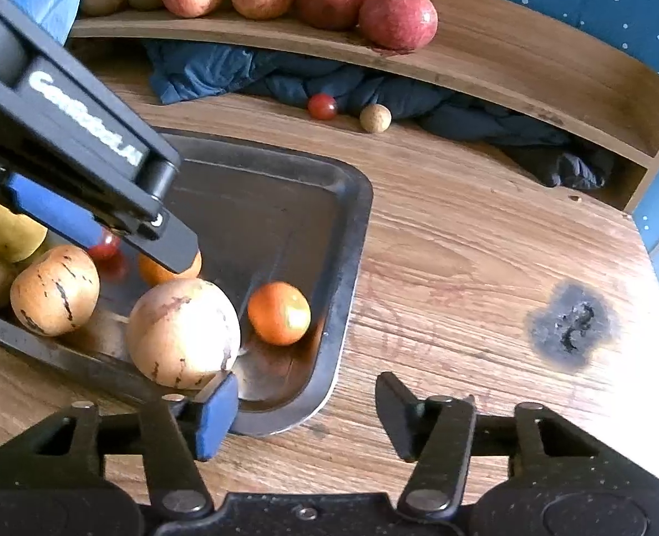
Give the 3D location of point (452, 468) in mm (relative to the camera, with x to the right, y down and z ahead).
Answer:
(22, 35, 65)

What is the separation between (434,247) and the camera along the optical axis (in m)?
0.26

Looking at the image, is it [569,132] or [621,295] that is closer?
[621,295]

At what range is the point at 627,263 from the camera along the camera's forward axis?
283mm

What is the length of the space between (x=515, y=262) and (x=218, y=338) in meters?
0.20

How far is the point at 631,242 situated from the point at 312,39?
1.117 feet

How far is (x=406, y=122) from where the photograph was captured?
37.3 centimetres

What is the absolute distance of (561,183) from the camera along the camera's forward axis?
345 mm

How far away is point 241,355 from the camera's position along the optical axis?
0.627 ft

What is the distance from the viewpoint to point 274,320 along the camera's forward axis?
184 mm

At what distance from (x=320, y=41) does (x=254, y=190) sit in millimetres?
162

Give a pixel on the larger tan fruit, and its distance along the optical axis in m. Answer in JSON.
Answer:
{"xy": [184, 324], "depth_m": 0.149}

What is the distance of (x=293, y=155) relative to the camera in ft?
0.94

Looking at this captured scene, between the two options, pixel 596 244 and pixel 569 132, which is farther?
pixel 569 132

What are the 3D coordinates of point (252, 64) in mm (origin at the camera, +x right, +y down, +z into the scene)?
(-70, -190, 350)

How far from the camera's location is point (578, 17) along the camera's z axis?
12.60 inches

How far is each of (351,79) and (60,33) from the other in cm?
33.5

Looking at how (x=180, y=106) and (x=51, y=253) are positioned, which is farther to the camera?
(x=180, y=106)
